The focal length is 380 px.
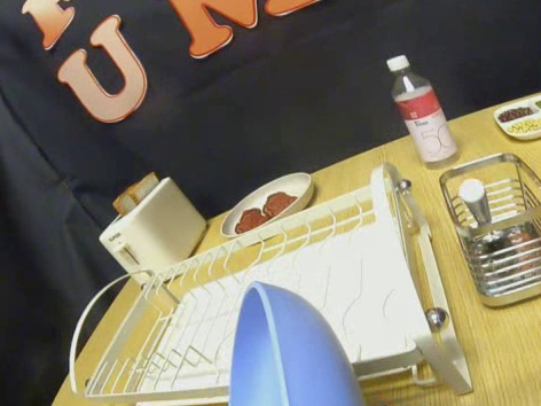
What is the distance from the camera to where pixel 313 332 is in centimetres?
12.2

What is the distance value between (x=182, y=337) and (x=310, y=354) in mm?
400

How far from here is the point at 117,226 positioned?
25.90 inches

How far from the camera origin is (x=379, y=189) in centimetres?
26.1

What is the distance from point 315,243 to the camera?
45.6 cm

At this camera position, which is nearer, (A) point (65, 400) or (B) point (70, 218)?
(A) point (65, 400)

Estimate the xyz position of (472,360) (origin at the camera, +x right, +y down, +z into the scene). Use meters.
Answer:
(0.141, 0.126, 0.215)

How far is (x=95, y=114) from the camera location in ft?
3.101

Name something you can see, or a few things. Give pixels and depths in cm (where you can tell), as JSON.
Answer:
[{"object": "wire basket", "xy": [502, 231]}, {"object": "white dish rack", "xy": [352, 289], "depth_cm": 34.5}, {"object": "bottle", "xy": [423, 110], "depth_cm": 45.9}]

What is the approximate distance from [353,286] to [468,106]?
0.568 m

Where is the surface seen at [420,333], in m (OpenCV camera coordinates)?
(0.075, 0.075, 0.168)

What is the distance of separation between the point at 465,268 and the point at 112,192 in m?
1.019

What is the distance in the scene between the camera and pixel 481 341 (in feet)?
0.737

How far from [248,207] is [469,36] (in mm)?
599

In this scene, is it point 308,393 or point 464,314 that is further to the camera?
point 464,314

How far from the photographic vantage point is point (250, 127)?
0.852m

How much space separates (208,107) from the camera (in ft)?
2.796

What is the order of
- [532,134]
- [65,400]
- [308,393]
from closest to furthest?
1. [308,393]
2. [532,134]
3. [65,400]
